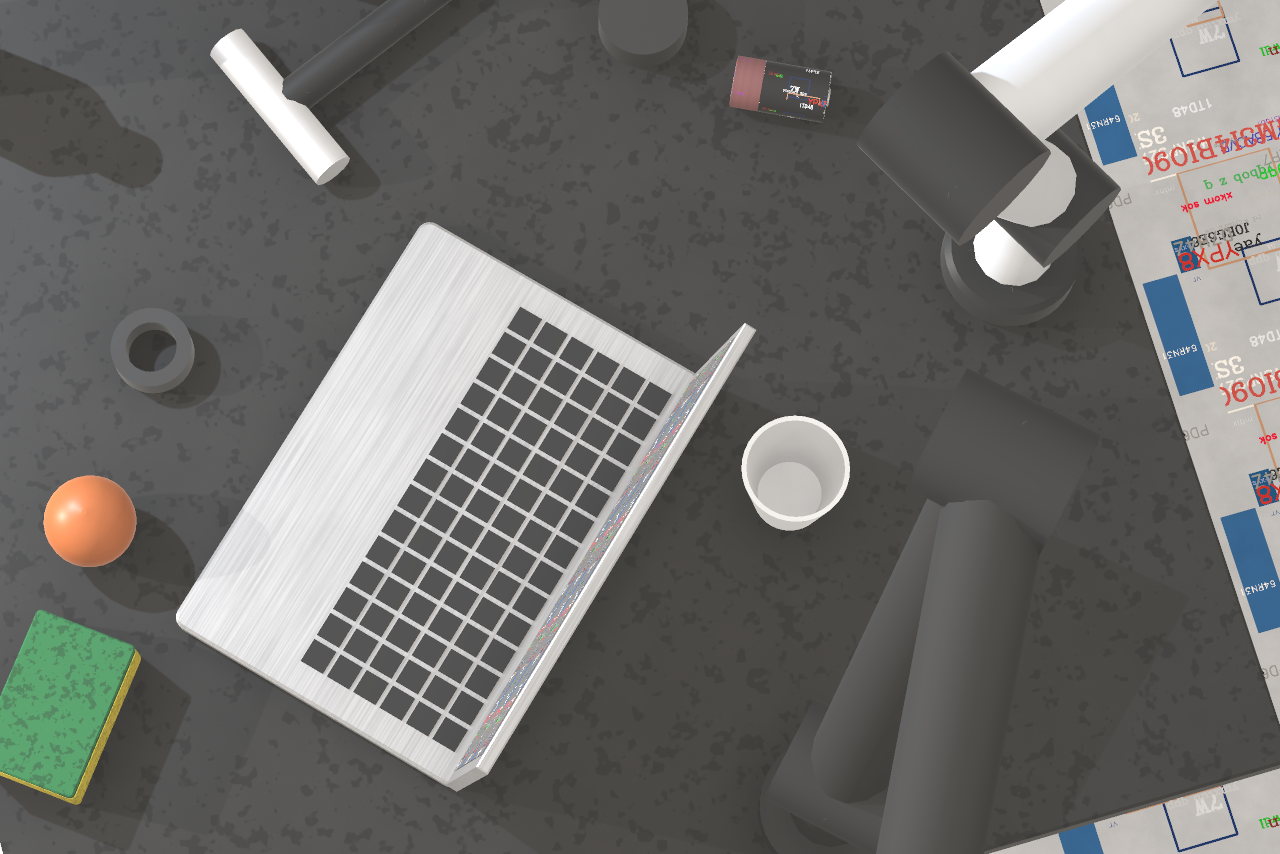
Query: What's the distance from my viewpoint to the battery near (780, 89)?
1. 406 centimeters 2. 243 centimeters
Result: 2. 243 centimeters
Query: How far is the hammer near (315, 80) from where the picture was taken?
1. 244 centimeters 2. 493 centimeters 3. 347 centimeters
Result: 1. 244 centimeters
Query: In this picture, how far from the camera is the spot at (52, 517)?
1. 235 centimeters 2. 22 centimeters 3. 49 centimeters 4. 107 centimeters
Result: 1. 235 centimeters
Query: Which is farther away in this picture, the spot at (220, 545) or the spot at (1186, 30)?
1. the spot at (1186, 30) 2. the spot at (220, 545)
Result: 1. the spot at (1186, 30)
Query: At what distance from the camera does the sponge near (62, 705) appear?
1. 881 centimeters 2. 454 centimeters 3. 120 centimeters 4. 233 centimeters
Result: 4. 233 centimeters
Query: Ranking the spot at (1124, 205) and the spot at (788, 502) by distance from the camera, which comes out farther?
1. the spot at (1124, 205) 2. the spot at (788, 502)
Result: 1. the spot at (1124, 205)
